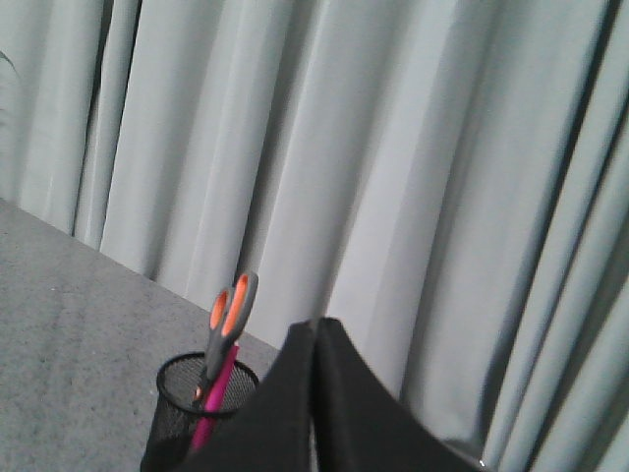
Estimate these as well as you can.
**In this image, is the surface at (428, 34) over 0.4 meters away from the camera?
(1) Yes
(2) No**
1

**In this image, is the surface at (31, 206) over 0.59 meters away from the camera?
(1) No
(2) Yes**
2

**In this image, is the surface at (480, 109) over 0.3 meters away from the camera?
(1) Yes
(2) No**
1

